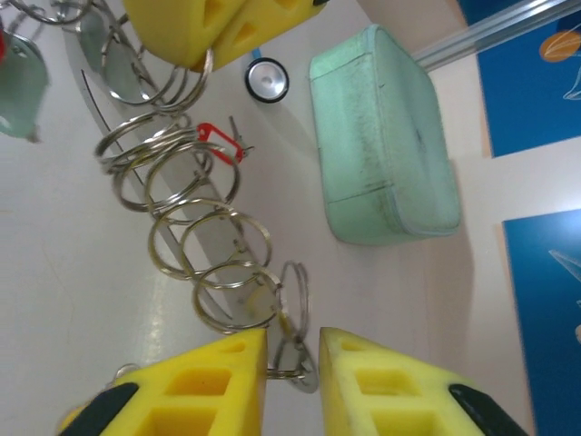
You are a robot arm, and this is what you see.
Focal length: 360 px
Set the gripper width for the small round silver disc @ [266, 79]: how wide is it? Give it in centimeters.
4.6 centimeters
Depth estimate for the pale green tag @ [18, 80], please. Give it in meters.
0.202 meters
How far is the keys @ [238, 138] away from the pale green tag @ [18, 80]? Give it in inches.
6.6 inches
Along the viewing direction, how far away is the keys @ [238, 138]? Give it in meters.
0.331 meters
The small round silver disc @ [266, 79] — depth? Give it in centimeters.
35.9 centimeters
